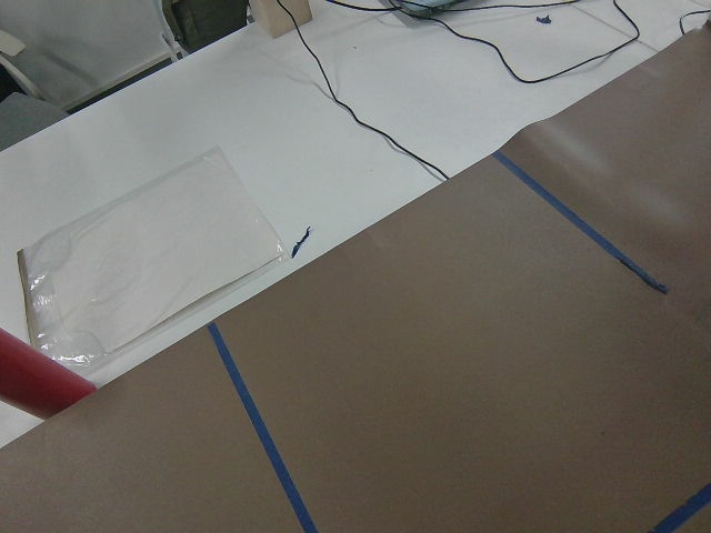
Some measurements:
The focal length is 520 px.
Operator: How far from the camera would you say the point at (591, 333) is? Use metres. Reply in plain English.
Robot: The camera is separated from the point at (591, 333) by 0.50 m.
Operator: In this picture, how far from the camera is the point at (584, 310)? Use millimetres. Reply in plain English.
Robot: The point at (584, 310) has a depth from the camera of 515 mm.
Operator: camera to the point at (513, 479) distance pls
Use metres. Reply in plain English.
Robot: In camera coordinates, the point at (513, 479) has a depth of 0.44 m.
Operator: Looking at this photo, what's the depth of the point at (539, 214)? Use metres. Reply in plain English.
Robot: The camera is separated from the point at (539, 214) by 0.58 m.
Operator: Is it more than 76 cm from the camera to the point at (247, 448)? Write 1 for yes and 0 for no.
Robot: 0
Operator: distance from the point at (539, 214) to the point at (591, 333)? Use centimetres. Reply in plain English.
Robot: As the crow flies, the point at (539, 214) to the point at (591, 333) is 15 cm.
